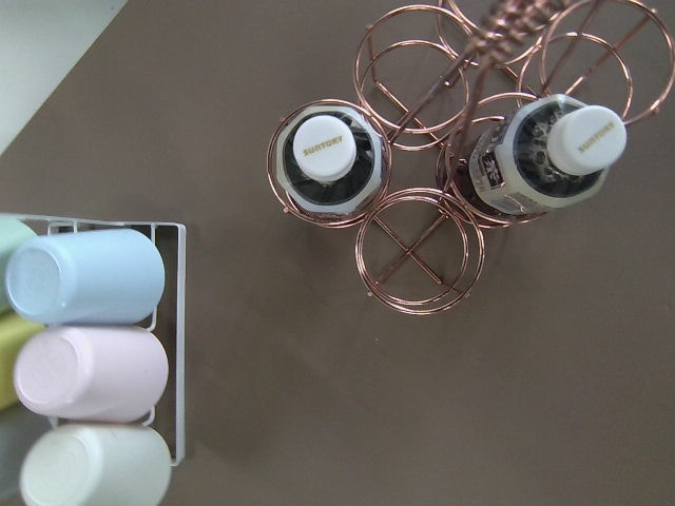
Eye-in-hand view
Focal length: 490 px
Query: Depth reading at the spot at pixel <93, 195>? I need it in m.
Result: 0.517 meters
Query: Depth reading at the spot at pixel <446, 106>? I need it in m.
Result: 0.454 meters
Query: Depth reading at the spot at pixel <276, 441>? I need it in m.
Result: 0.505 meters
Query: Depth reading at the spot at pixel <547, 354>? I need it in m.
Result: 0.457 meters
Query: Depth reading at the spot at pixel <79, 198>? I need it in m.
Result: 0.520 meters
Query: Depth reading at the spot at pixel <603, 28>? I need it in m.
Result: 0.428 meters
